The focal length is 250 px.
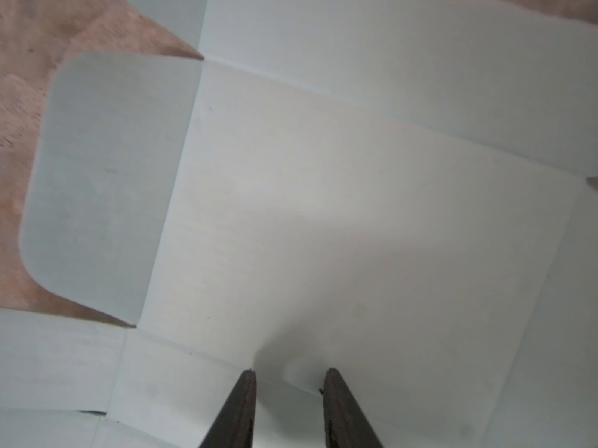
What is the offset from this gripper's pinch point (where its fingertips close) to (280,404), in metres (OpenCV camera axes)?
(-0.001, 0.010, 0.005)

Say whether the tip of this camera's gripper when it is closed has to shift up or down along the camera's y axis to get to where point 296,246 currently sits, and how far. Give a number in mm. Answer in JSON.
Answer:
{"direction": "up", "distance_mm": 48}

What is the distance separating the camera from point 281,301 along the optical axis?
9.5cm

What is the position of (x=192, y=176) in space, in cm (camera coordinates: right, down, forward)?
(-4.2, -1.7, 9.7)

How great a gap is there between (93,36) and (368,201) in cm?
12.2

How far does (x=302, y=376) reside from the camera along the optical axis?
0.095 metres

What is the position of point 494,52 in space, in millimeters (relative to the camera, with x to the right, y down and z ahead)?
(68, -55, 96)

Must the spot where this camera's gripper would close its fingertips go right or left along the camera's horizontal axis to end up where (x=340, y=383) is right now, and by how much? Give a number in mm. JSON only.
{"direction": "right", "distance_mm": 20}

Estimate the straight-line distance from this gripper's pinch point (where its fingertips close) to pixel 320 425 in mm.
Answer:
24

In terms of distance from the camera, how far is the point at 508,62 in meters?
0.096

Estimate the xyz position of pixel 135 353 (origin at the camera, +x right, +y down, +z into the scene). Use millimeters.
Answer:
(-67, 50, 96)

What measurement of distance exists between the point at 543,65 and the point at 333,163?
7.7 cm

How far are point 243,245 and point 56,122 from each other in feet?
0.291

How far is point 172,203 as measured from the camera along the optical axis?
3.84 inches

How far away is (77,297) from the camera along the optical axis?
9.8 cm

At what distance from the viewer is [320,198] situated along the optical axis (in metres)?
0.096

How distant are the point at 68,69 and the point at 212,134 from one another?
6.3 cm

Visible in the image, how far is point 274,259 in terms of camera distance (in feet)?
0.314

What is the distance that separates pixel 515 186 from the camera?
0.316ft

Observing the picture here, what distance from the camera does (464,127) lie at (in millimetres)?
97

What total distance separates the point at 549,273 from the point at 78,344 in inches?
7.28
